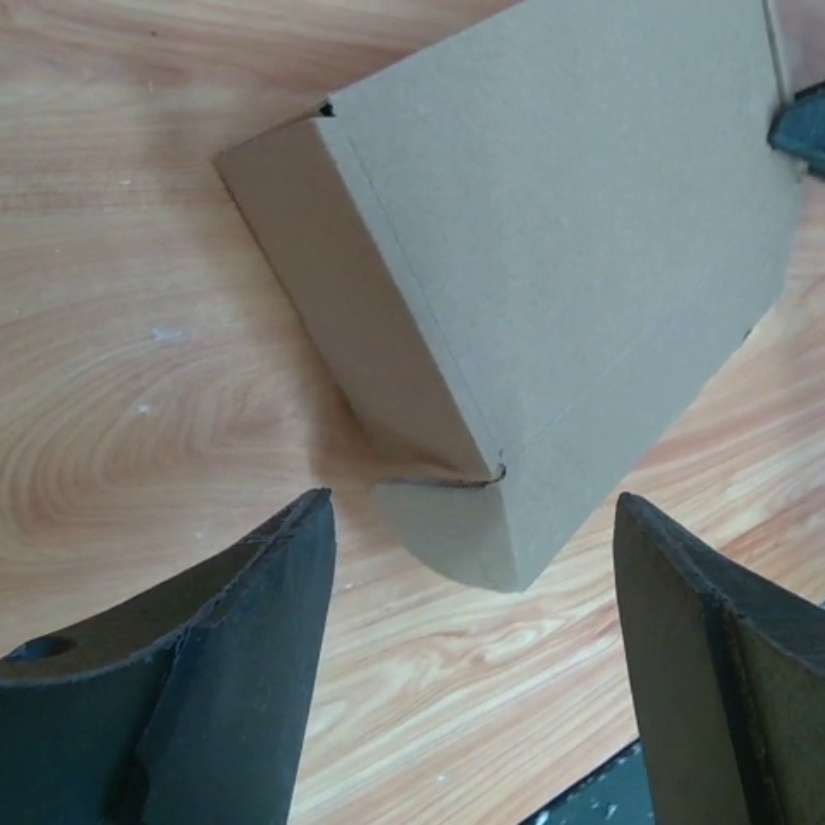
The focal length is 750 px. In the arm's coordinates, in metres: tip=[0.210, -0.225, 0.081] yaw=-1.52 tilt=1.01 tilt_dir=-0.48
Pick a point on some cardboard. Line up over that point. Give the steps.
Cardboard: at (523, 207)
Going straight down, the gripper lands at: (302, 466)
Offset right in the image: about 0.031 m
Offset up in the image: about 0.066 m
Image right, in the arm's axes = (cos(yaw), sin(yaw)) = (cos(-1.52), sin(-1.52)) = (0.051, -0.999)
Image up, in the arm's axes = (-sin(yaw), cos(yaw)) = (0.999, 0.051)
Move = offset right * image right + offset up * image up = 0.031 * (0.051, -0.999) + 0.066 * (0.999, 0.051) = (0.068, -0.028) m
Target = tip + move = (0.210, -0.225) + (0.068, -0.028) = (0.278, -0.253) m
Distance to move = sqrt(0.068^2 + (-0.028)^2) = 0.074 m
Lined up to begin with (within 0.02 m)? 0.074 >= 0.02, so no
